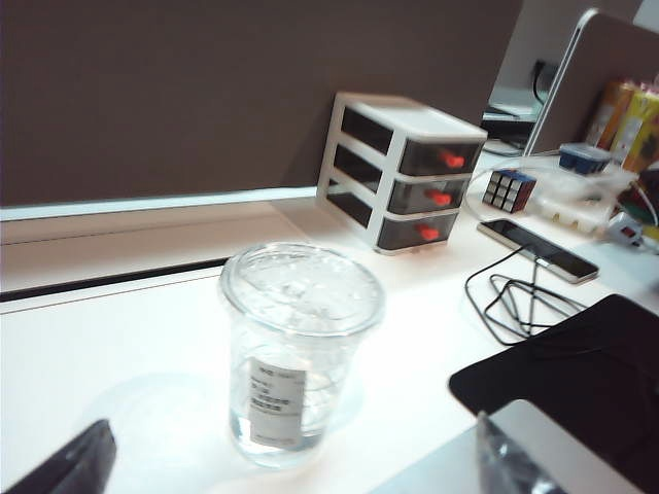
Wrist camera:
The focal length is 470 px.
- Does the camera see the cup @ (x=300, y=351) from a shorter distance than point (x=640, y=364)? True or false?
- true
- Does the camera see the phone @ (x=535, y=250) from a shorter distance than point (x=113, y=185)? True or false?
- false
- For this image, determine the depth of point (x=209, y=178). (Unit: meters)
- roughly 0.571 m
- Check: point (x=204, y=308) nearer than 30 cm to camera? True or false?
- false
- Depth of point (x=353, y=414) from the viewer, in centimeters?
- roughly 34.5 cm
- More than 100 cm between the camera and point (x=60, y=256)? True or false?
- false
